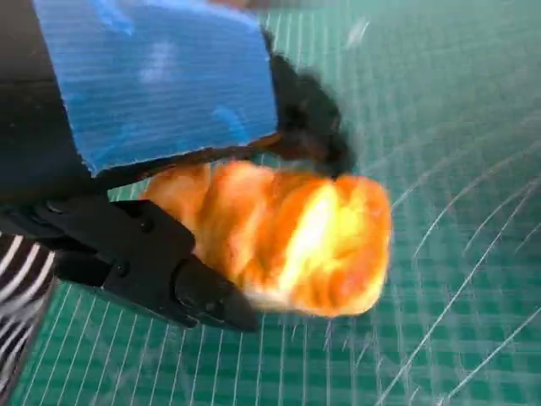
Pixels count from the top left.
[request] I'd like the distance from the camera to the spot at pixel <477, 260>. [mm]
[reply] 140 mm
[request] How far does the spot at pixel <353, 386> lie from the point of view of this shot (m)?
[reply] 0.128 m
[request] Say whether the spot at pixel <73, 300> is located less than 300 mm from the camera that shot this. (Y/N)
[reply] Y
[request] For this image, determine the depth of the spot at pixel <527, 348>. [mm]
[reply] 120 mm
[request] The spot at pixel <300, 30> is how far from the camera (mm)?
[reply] 261 mm
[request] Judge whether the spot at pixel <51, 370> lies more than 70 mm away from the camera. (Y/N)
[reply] Y
